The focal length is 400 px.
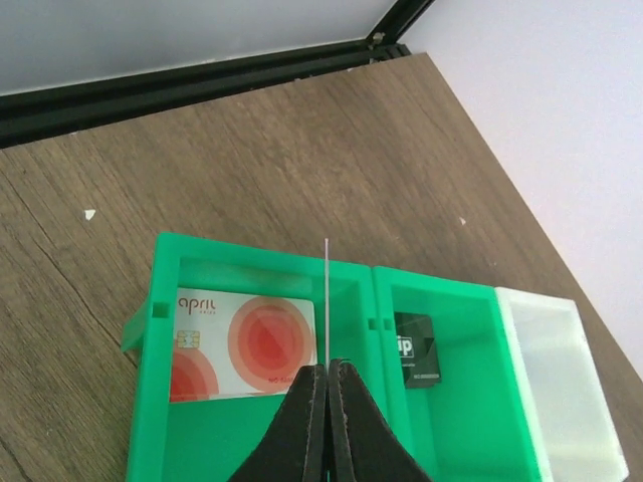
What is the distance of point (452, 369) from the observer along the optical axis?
305 millimetres

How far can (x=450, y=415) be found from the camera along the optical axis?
30.0 cm

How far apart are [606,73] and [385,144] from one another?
0.27 m

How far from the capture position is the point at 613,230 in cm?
50.3

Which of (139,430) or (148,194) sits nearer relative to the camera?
(139,430)

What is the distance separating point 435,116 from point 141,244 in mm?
398

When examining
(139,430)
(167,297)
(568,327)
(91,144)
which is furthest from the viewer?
(568,327)

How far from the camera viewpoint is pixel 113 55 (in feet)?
0.99

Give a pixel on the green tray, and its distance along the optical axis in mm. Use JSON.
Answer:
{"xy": [367, 291], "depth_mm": 225}

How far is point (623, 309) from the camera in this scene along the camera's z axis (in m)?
0.54

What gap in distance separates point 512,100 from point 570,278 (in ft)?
0.85

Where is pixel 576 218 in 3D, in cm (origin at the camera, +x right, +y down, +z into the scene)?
(33.8, -3.5, 52.6)

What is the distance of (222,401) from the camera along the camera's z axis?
23.0 centimetres

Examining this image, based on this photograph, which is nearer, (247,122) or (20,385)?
(20,385)

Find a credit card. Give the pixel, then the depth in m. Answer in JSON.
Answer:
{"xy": [266, 343], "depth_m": 0.223}

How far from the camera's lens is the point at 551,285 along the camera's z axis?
510 millimetres

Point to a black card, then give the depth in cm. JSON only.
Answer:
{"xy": [415, 348], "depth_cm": 30.4}

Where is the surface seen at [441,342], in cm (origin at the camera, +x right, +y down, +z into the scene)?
(9.4, 8.0, 31.8)

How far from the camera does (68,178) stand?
0.23m
